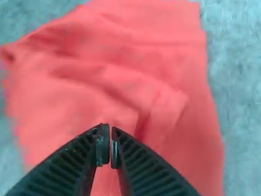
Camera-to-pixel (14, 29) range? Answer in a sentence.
Its depth is about 15.8 cm.

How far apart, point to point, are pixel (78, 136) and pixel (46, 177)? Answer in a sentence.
My estimate is 2.8 cm.

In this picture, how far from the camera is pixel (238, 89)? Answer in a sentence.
It's about 18.9 cm away.

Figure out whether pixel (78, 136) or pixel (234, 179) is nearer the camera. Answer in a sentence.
The nearer one is pixel (78, 136).

